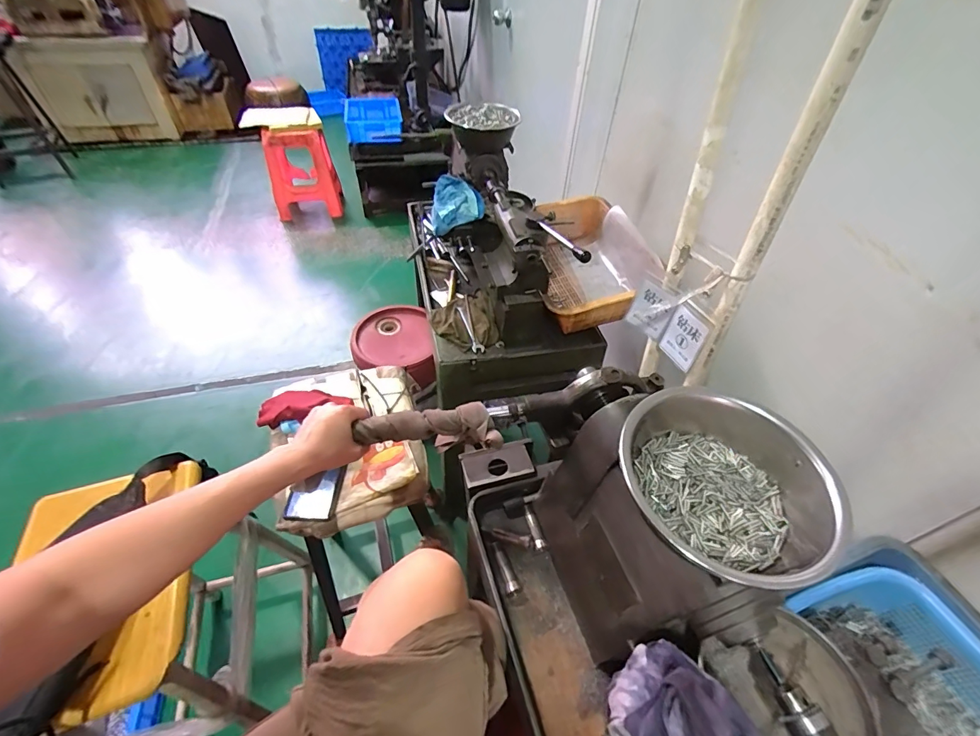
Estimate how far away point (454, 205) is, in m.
0.903
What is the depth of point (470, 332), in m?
0.903
